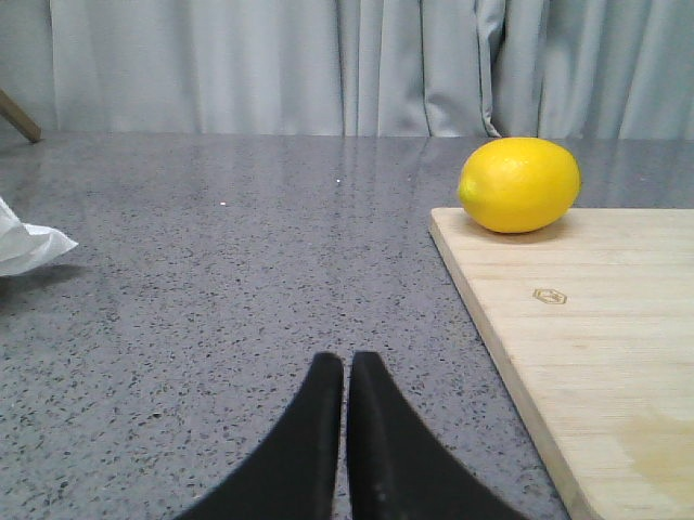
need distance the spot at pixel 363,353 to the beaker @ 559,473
I can't spot any beaker.
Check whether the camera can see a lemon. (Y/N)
Y.
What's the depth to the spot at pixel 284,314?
0.302 m.
